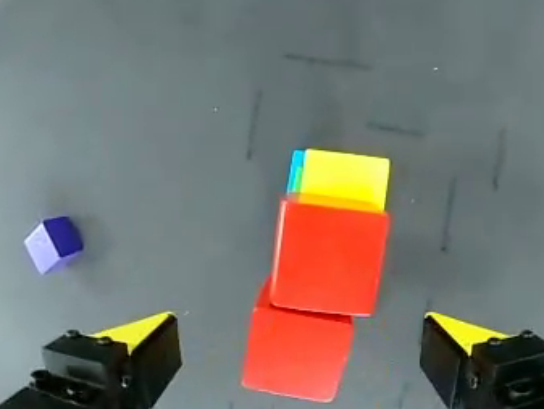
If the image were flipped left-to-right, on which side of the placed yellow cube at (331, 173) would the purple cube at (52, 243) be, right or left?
right
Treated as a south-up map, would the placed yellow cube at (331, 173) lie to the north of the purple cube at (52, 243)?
no
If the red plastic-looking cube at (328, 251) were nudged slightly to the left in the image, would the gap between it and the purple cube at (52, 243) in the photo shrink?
yes
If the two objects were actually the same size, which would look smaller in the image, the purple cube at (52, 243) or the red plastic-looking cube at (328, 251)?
the purple cube
